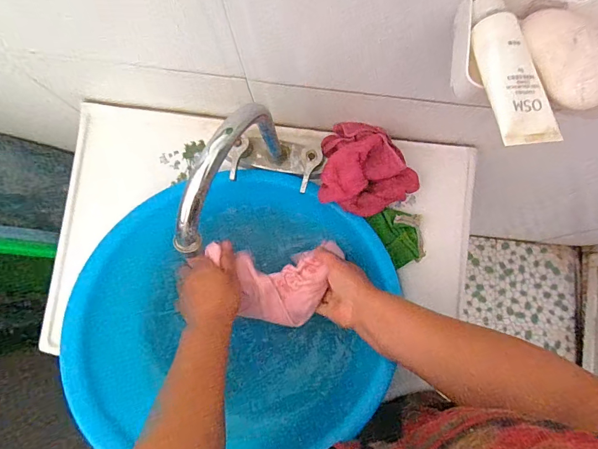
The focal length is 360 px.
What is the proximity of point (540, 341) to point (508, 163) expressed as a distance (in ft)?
2.06

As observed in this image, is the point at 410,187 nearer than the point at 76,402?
No

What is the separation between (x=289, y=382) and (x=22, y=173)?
67.9cm

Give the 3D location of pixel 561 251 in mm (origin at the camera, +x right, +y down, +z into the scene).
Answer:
(958, 99, 1233)

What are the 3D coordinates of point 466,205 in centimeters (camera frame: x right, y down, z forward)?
(25.3, -2.8, 52.0)

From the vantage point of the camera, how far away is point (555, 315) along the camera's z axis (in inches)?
47.48

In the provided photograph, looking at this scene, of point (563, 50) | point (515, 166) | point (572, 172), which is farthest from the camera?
point (515, 166)

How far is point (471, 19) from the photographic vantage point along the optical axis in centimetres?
25.3

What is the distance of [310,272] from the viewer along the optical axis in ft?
1.65

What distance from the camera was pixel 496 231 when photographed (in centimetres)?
133.6

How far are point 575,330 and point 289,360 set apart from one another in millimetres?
1196

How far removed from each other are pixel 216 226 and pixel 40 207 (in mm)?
423

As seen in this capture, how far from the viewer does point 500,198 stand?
127.8cm

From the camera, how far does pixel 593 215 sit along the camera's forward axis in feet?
3.62

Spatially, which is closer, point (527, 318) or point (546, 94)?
point (546, 94)

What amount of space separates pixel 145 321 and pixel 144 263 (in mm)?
74

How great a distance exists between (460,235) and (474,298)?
0.84 m

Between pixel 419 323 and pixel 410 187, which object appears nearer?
pixel 419 323

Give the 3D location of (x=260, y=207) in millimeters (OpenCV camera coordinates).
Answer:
(-57, -26, 562)

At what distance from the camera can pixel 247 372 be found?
0.51 metres

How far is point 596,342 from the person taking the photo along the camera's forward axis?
111.2 cm

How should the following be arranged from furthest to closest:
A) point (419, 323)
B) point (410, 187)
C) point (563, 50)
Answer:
point (410, 187)
point (419, 323)
point (563, 50)

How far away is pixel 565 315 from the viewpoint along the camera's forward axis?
1.20 m
